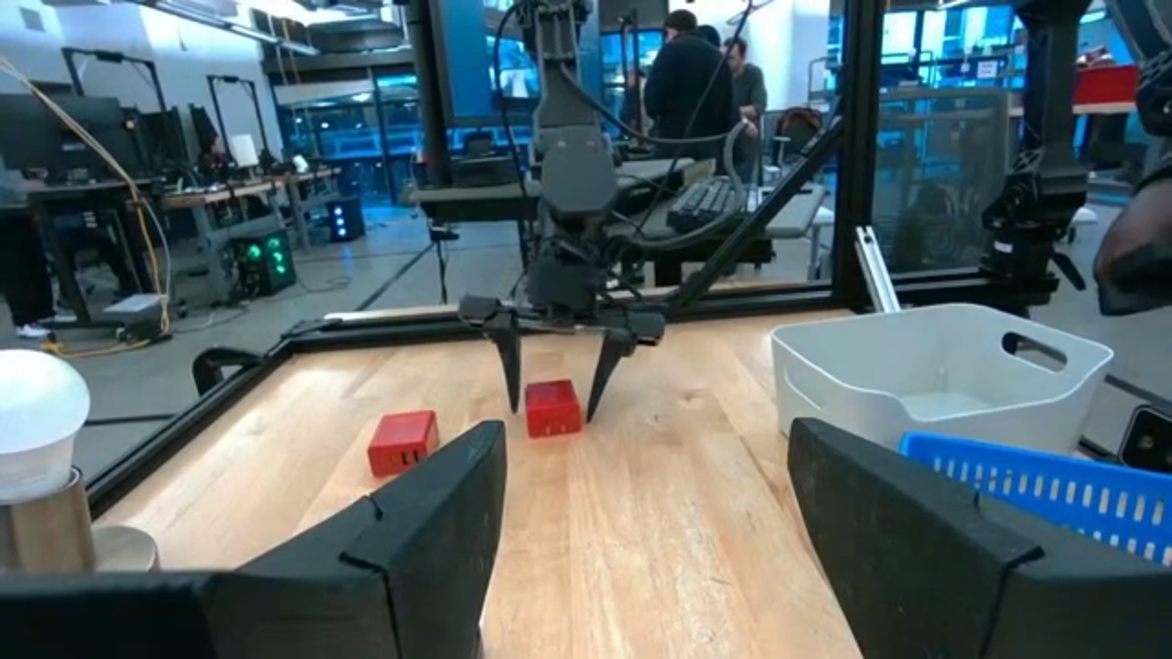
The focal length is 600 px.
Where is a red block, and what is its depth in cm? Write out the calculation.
Pixel: (552, 399)
Opposite edges: (525, 411), (578, 406)
Apparent size = √((578 − 525)² + (411 − 406)²) = 53 px
Physical size ≈ 4.5 cm
Distance from the camera = focal length × physical size / apparent size = 600 × 4.5 / 53 = 50.9 cm
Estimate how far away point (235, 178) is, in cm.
459.0
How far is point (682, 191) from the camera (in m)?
1.219
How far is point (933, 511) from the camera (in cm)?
6.8
